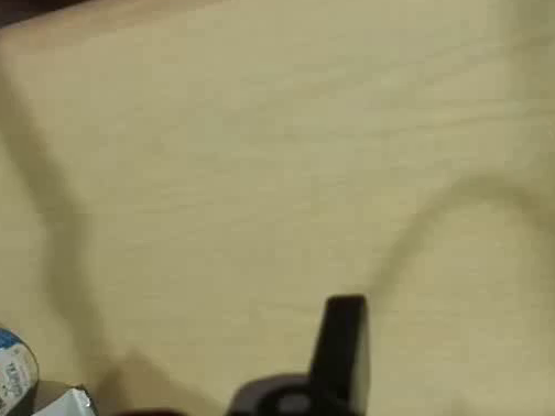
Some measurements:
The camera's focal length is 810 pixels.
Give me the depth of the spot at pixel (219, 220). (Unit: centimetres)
64.8
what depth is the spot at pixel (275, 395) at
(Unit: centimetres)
11.7
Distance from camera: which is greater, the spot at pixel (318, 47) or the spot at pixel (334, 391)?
spot at pixel (318, 47)
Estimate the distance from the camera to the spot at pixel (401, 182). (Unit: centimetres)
57.3
